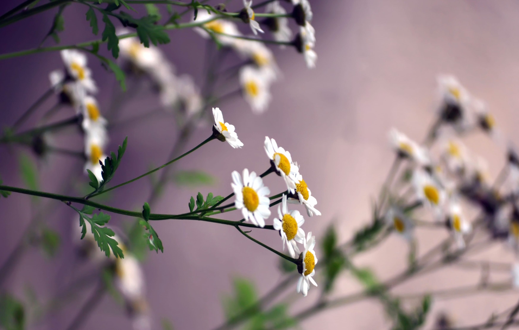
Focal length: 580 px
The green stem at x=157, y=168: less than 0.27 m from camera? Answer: Yep.
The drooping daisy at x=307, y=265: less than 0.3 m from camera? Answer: Yep.
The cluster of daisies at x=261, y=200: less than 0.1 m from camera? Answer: Nope.
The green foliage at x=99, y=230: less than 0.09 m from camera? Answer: Nope.
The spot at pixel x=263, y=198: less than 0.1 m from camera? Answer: Nope.
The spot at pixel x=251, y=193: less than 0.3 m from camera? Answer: Yep.
